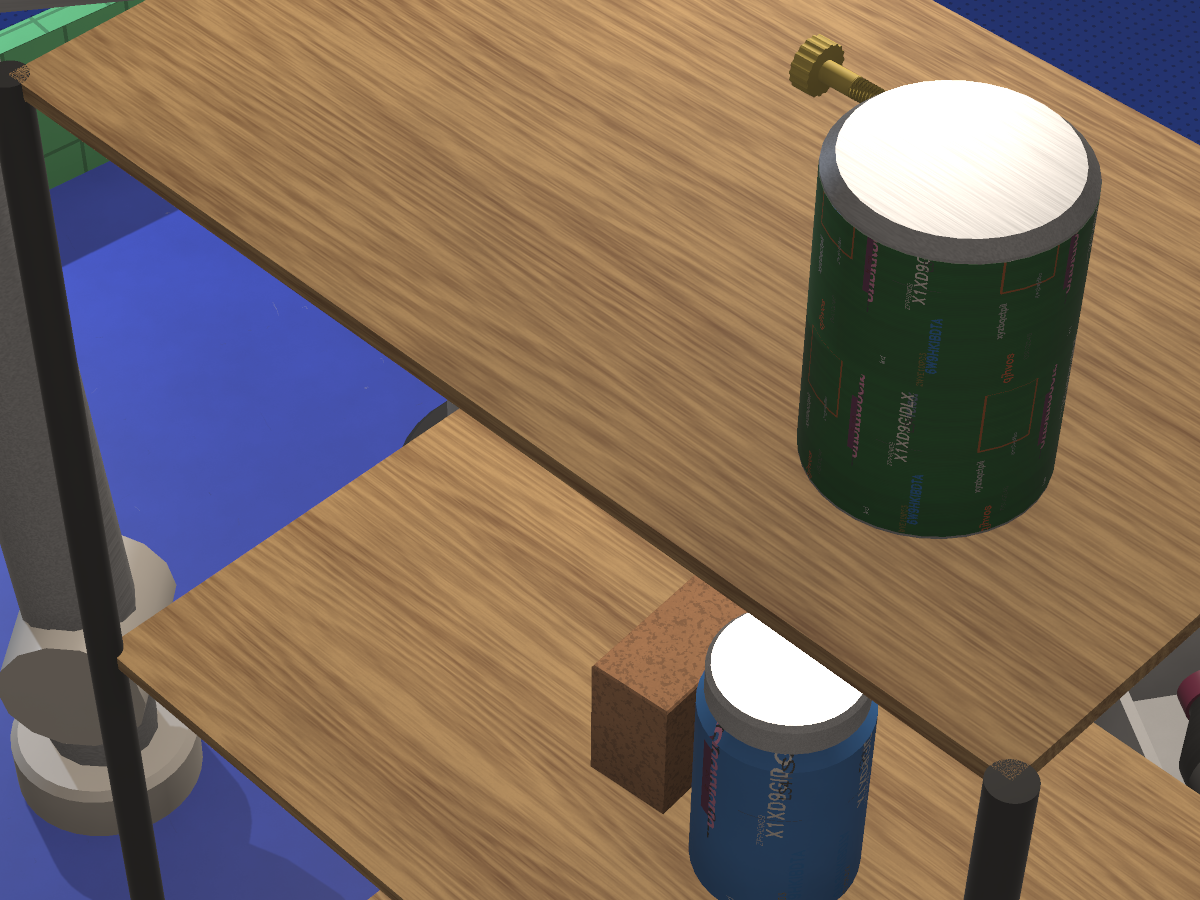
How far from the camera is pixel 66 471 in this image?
42.18 inches

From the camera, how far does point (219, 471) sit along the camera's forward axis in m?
1.639

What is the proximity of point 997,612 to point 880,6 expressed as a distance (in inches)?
11.02

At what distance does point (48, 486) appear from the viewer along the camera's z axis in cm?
130.3

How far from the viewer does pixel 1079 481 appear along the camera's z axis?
0.819 meters

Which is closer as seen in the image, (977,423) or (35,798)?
(977,423)

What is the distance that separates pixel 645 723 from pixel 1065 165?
379 millimetres

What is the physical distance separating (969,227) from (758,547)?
12.1 cm

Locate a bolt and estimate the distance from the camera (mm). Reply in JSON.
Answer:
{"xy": [827, 71], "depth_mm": 935}

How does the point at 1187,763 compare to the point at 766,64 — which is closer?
the point at 766,64

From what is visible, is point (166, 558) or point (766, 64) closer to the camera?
point (766, 64)

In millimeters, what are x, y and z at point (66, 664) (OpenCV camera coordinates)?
(-255, 102, 1368)

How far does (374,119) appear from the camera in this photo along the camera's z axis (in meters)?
0.935

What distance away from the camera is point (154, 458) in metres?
1.646

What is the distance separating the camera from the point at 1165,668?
150.4 centimetres

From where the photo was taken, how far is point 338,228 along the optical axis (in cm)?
89.6

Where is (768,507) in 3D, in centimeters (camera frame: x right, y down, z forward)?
(4.8, 1.6, 81.1)

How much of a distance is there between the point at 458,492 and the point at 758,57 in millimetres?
318
